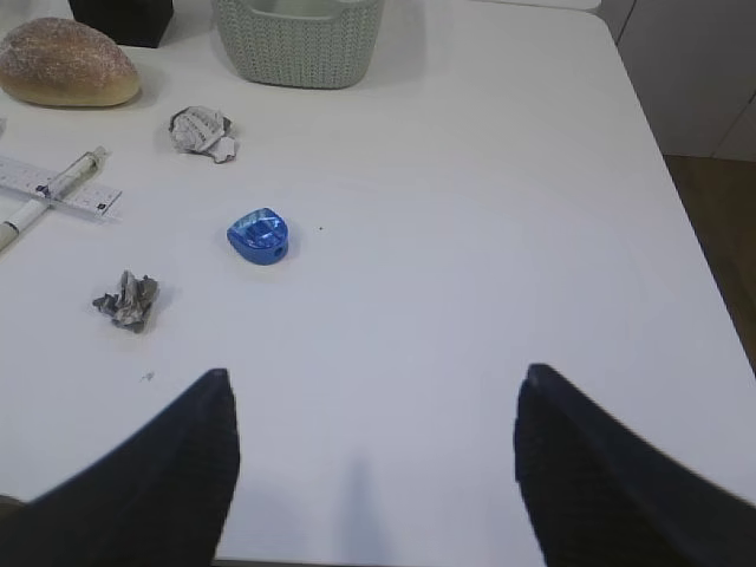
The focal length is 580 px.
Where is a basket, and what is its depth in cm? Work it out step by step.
Location: (311, 44)
Opposite edges: (223, 44), (373, 44)
Span in pixels = 373 - 223 = 150 px
Real span: about 13.2 cm
Depth = focal length * real span / span in pixels = 580 * 13.2 / 150 = 51.0 cm
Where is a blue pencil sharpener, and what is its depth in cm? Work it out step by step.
Location: (258, 235)
Opposite edges: (242, 217), (281, 256)
Span in pixels = sqrt((281 - 242)^2 + (256 - 217)^2) = 55 px
Real span: about 4.1 cm
Depth = focal length * real span / span in pixels = 580 * 4.1 / 55 = 43.2 cm
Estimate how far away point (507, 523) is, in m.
0.316
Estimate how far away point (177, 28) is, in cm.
58.6
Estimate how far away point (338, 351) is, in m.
0.371
